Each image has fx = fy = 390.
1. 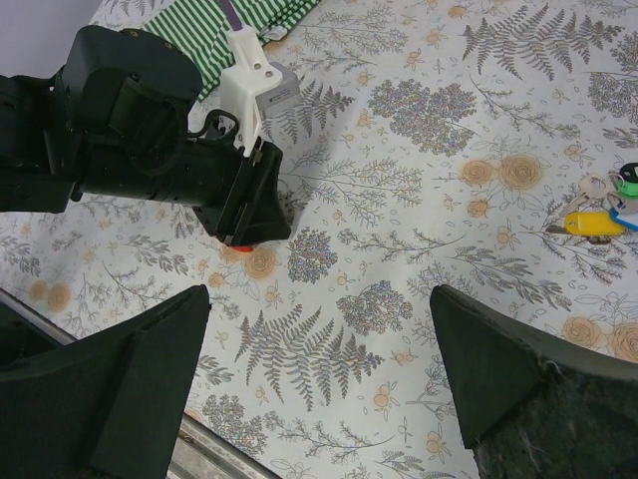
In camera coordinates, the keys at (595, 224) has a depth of 0.35 m.
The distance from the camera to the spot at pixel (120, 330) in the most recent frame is 0.10 m.
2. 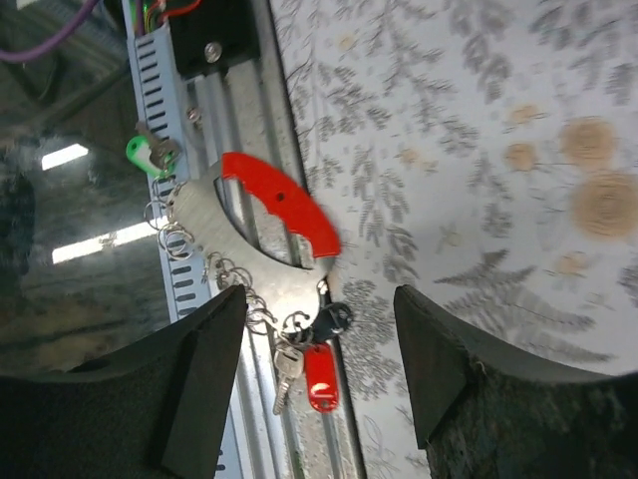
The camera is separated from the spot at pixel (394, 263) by 0.27 m.
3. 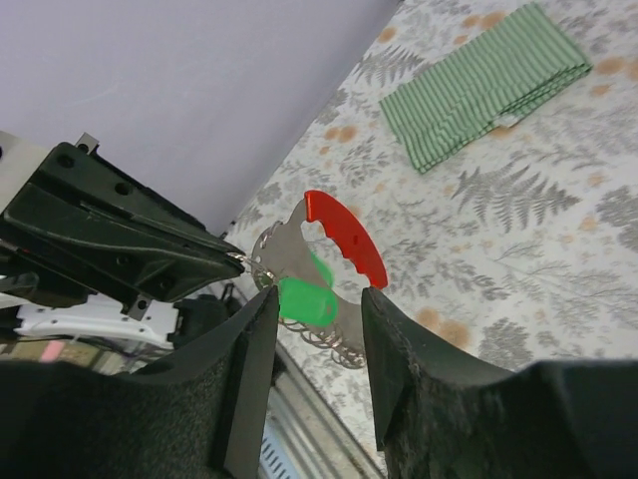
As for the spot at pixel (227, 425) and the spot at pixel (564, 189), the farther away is the spot at pixel (564, 189).
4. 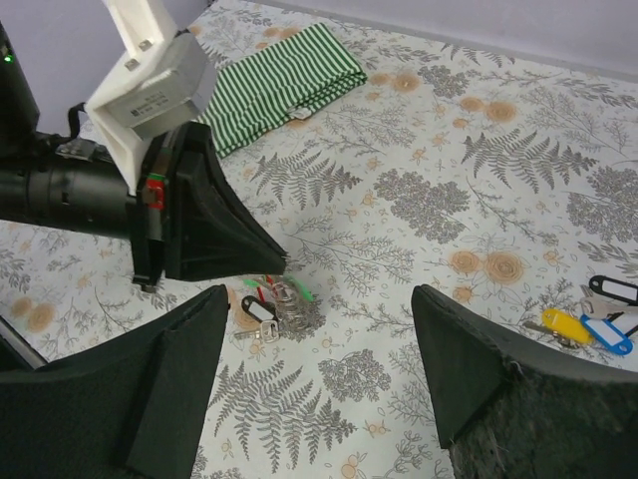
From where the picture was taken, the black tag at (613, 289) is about 0.39 m away.
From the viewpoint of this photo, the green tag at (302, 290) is 0.44 m away.
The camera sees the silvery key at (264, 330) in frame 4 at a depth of 0.44 m.
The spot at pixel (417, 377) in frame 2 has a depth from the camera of 0.12 m.
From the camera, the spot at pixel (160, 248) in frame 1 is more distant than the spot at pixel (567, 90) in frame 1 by 0.09 m.
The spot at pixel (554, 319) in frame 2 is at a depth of 0.24 m.
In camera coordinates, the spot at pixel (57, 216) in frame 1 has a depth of 0.55 m.
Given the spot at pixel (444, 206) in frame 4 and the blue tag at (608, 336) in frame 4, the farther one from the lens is the spot at pixel (444, 206) in frame 4.
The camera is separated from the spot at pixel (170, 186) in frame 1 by 0.30 m.
